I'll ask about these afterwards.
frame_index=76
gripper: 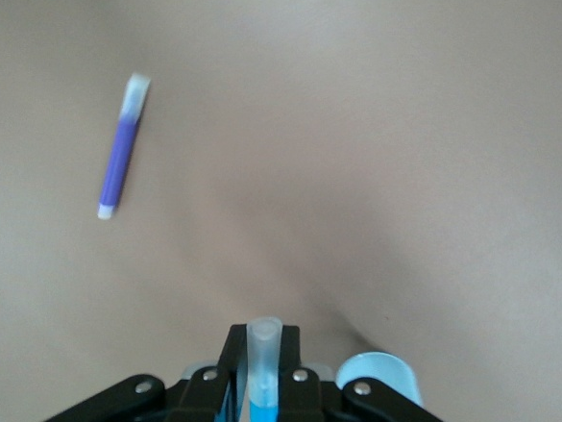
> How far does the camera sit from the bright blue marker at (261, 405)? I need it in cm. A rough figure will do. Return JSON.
{"value_cm": 15}
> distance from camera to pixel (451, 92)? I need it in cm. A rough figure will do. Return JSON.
{"value_cm": 30}
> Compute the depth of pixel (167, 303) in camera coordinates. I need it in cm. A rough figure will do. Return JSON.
{"value_cm": 39}
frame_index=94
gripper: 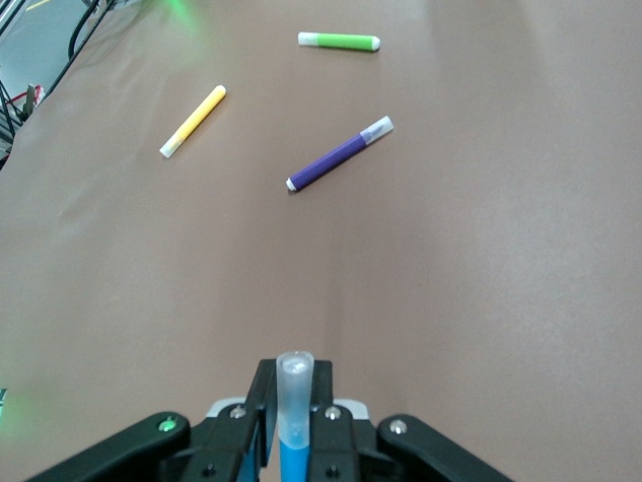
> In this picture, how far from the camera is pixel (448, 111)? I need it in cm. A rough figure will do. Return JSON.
{"value_cm": 41}
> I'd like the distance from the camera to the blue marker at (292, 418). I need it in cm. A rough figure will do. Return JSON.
{"value_cm": 15}
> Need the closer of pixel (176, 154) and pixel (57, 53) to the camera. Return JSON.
{"value": "pixel (176, 154)"}
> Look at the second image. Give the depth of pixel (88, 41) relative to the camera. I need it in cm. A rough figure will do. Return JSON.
{"value_cm": 88}
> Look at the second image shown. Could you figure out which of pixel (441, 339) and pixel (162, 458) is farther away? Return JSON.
{"value": "pixel (441, 339)"}
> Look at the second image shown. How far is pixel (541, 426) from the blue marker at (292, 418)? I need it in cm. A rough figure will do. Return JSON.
{"value_cm": 20}
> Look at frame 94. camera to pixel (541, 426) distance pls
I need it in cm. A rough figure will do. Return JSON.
{"value_cm": 26}
